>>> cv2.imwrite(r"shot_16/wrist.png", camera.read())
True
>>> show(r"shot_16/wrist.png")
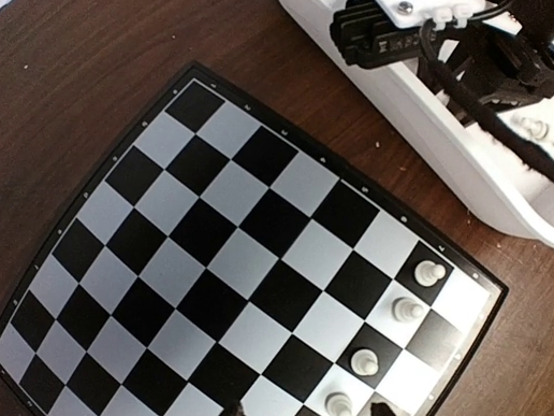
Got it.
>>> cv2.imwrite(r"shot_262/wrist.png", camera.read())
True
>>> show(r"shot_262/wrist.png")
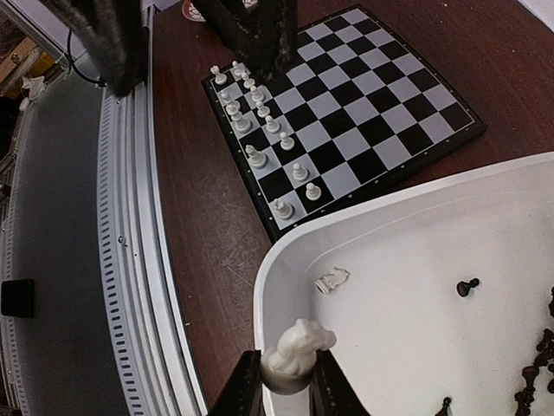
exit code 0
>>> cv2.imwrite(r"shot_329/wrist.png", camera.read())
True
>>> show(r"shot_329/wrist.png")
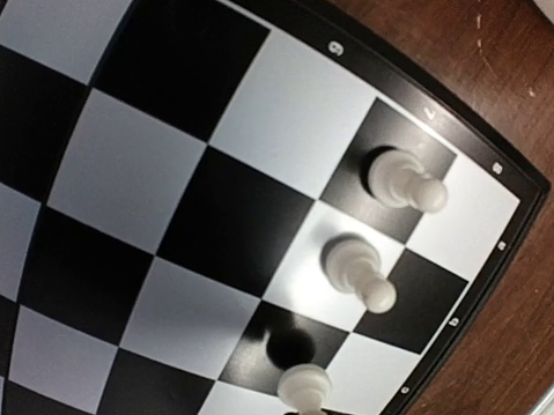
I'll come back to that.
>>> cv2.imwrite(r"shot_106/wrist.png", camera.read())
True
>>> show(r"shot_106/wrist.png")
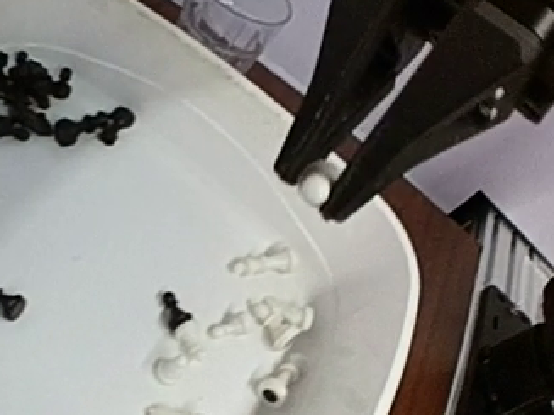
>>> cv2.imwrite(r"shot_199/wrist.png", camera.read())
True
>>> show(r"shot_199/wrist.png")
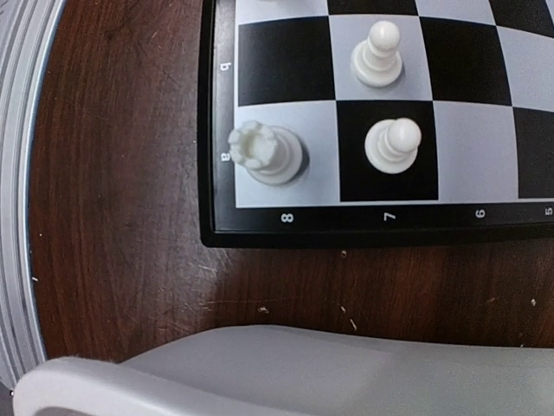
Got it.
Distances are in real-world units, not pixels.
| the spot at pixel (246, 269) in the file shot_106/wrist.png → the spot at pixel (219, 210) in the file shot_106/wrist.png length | 5.0cm. |
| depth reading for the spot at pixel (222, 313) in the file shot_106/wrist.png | 35.4cm. |
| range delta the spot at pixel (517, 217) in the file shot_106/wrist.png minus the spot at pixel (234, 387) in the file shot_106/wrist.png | 27.8cm. |
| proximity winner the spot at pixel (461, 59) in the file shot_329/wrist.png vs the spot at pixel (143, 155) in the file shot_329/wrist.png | The spot at pixel (143, 155) in the file shot_329/wrist.png. |
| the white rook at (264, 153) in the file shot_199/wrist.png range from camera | 6.4cm. |
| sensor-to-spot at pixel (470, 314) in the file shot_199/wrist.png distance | 9.6cm. |
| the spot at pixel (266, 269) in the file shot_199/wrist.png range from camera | 10.9cm. |
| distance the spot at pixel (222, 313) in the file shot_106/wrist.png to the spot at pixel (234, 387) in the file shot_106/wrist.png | 4.8cm. |
